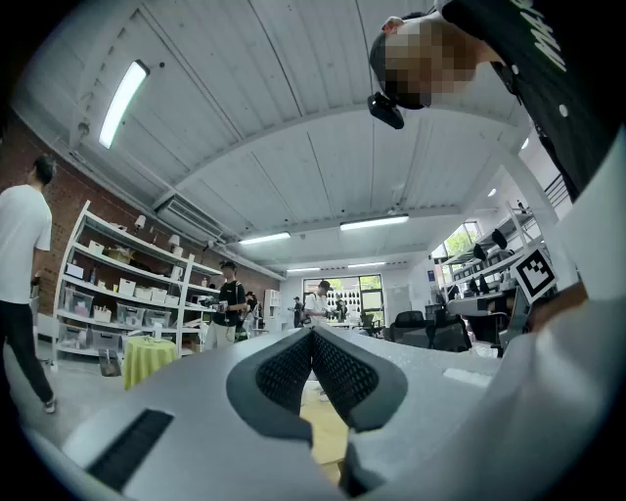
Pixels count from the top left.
(1) What's the spatial distance between the surface at (322,139) and the surface at (394,243), in m? Reply in plain English.
Solution: The distance of the surface at (322,139) from the surface at (394,243) is about 3.68m.
(2) Could you check which is nearer to the camera, the surface at (394,243) or the surface at (212,212)? Reply in plain English.
Solution: From the camera's viewpoint, the closer of the surface at (394,243) and the surface at (212,212) is the surface at (212,212).
(3) Taking 3.1m as the threshold, is the surface at (200,180) beyond it from the camera?
Solution: Nope.
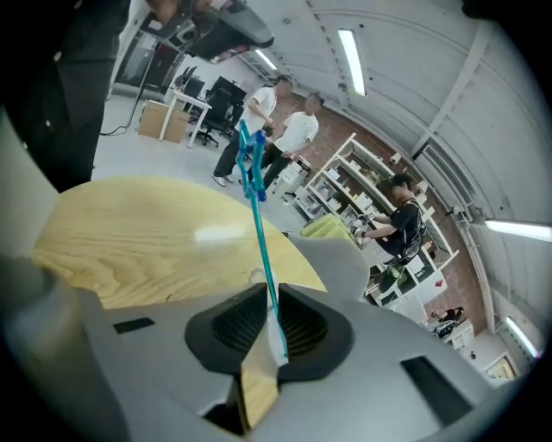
(4) What's the spatial distance between the surface at (332,139) and the surface at (361,134), in m? Reply in plain English.
Solution: The distance of the surface at (332,139) from the surface at (361,134) is about 0.78m.
(5) Could you check which is nearer to the camera, the surface at (320,141) or the surface at (392,242)? Reply in plain English.
Solution: From the camera's viewpoint, the closer of the surface at (320,141) and the surface at (392,242) is the surface at (392,242).
(6) Taking 5.7m as the threshold, is the surface at (319,208) beyond it from the camera?
Solution: Nope.
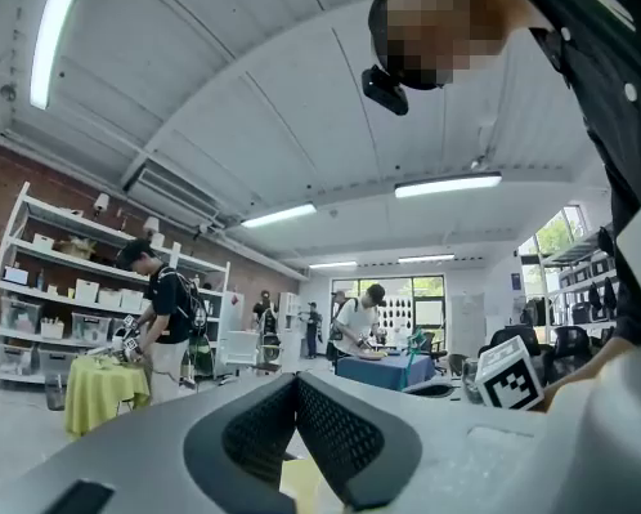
(7) What's the spatial distance between the surface at (129,191) and the surface at (445,275), in m? Reply in plain English.
Solution: The distance of the surface at (129,191) from the surface at (445,275) is about 7.36m.
(8) Could you check which is nearer to the camera, the surface at (445,275) or the surface at (219,164)? Reply in plain English.
Solution: From the camera's viewpoint, the closer of the surface at (445,275) and the surface at (219,164) is the surface at (219,164).
(9) Taking 1.7m as the threshold, is the surface at (368,220) beyond it from the camera?
Solution: Yep.
